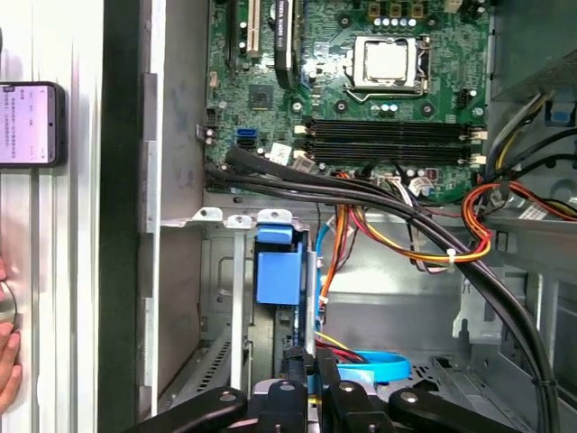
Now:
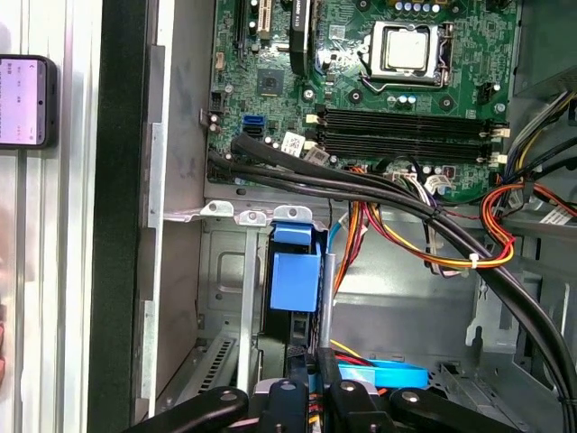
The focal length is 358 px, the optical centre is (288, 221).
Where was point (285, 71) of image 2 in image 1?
[274, 86]
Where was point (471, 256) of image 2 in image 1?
[449, 251]
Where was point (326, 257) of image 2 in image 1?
[308, 255]
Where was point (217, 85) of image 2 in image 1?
[212, 101]
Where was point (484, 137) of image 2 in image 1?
[464, 140]
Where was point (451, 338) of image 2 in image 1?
[441, 332]
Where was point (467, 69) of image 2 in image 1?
[445, 76]
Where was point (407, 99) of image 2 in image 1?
[389, 107]
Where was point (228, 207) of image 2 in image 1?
[217, 212]
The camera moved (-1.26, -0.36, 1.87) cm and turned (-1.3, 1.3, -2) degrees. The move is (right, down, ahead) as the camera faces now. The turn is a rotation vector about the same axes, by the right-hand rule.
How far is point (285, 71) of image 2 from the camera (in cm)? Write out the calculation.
Match in image 1: (274, 86)
Lens distortion: small
Corrected for the turn = (274, 86) rotated by (1.3, -1.3, 2) degrees = (271, 76)
Disparity in x = 271 − 285 = -14 px
Pixels from centre = 271 − 288 = -17 px
Depth = (focal length × move right − pixels from centre × move ahead) ÷ disparity = (358 × (-1.26) − (-17) × 1.87) ÷ (-14) = (-451.08 − (-31.79)) ÷ (-14) = -419.29 ÷ (-14) = 29.9 cm
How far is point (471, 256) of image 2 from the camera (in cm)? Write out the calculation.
Match in image 1: (449, 251)
Lens distortion: small
Corrected for the turn = (449, 251) rotated by (1.3, -1.3, 2) degrees = (438, 248)
Disparity in x = 438 − 471 = -33 px
Pixels from centre = 438 − 288 = 150 px
Depth = (focal length × move right − pixels from centre × move ahead) ÷ disparity = (358 × (-1.26) − 150 × 1.87) ÷ (-33) = (-451.08 − 280.5) ÷ (-33) = -731.58 ÷ (-33) = 22.2 cm
